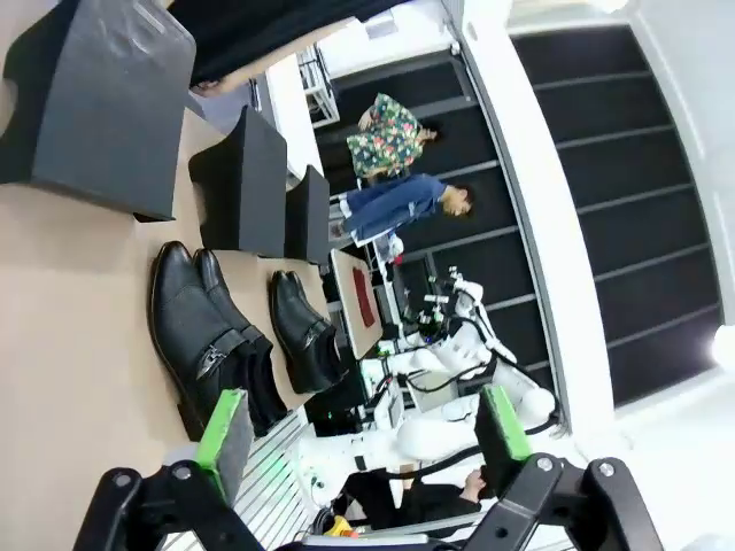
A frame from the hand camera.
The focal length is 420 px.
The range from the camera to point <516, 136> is 474.3 cm.
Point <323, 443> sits 109.1 cm from the camera.
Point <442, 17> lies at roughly 496.4 cm from the camera.
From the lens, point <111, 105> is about 32.0 cm away.
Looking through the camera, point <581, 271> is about 454.1 cm away.
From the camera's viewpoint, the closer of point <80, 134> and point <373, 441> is point <80, 134>.
